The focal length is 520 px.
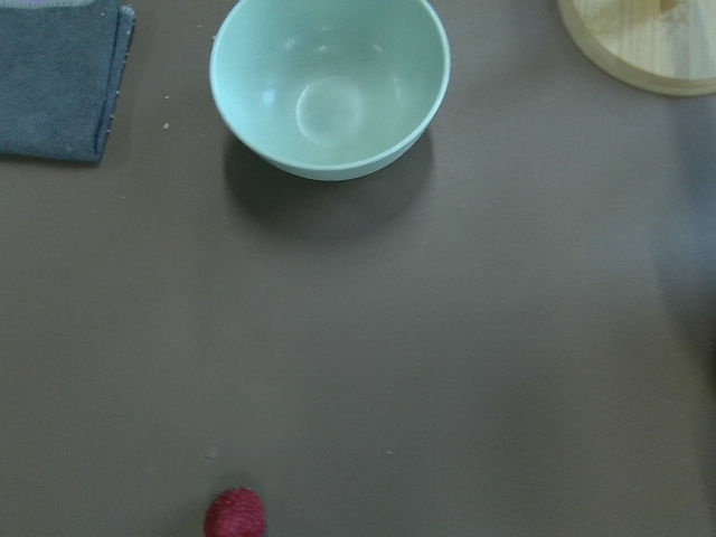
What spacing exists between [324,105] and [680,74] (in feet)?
0.748

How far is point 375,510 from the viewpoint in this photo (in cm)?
28.3

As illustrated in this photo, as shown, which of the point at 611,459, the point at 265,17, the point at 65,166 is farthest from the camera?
the point at 65,166

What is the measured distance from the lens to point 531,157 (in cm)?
33.0

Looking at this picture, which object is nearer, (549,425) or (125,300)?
(549,425)

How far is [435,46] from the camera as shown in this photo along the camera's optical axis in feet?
0.971

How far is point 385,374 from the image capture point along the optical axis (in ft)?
0.988

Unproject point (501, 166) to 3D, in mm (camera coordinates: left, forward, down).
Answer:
(-91, 330, -64)

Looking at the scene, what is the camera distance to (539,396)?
29.5 centimetres

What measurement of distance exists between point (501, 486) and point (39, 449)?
0.264m

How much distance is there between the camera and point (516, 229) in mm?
319

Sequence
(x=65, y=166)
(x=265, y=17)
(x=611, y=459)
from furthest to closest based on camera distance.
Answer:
(x=65, y=166) > (x=265, y=17) > (x=611, y=459)

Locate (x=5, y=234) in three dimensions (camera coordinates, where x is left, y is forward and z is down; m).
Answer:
(0.228, 0.331, -0.021)

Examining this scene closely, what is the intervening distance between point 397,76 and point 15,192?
26.0 centimetres

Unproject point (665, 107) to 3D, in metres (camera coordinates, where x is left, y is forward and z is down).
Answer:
(-0.198, 0.335, -0.103)

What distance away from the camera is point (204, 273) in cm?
32.0

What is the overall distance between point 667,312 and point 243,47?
0.294m

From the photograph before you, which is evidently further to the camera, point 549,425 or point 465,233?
point 465,233

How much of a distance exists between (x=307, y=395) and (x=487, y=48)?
25.7cm

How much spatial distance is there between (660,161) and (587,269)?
0.087m

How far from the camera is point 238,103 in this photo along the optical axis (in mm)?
300

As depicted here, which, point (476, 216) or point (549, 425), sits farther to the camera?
point (476, 216)

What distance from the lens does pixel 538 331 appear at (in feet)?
0.996
